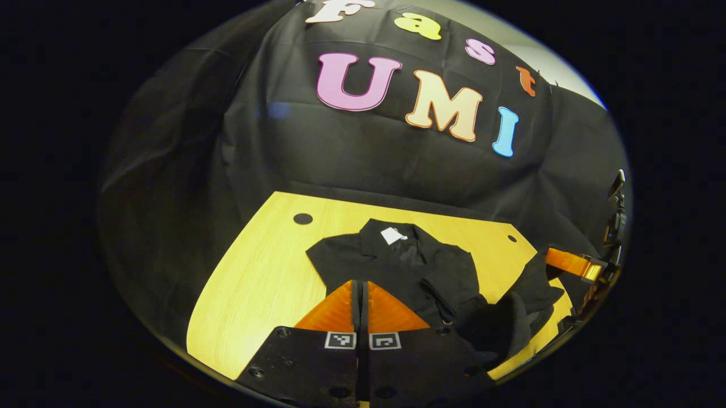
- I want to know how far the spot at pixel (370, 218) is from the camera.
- The camera is separated from the spot at pixel (370, 218) by 49.9 cm.
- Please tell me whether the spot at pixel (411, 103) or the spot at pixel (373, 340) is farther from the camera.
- As for the spot at pixel (411, 103) and the spot at pixel (373, 340), the farther away is the spot at pixel (411, 103).
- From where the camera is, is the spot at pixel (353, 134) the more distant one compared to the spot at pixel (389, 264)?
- Yes
